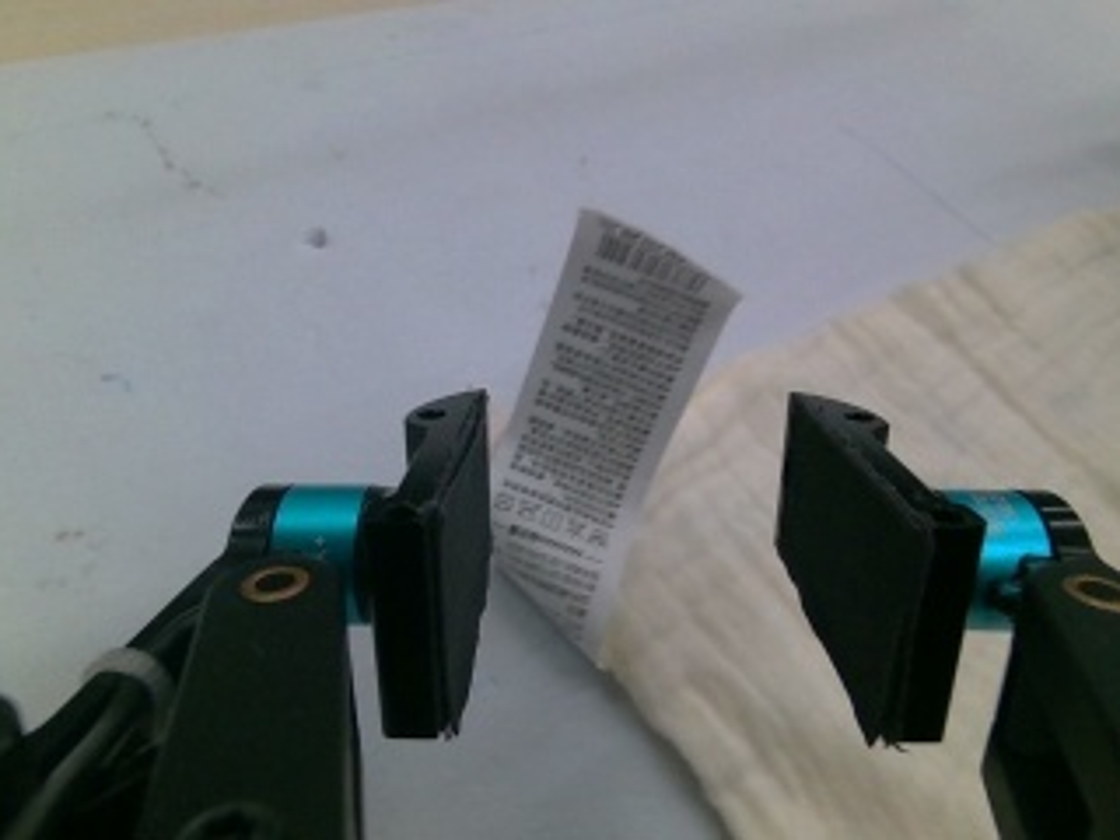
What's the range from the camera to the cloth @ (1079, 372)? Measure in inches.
Around 8.7 in.
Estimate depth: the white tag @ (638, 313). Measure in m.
It's about 0.131 m away.
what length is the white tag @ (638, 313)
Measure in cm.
About 6.9 cm, I think.
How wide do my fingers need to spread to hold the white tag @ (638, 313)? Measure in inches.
roughly 1.1 in
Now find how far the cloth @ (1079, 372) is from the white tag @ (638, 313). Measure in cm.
It comes to 16.5 cm.
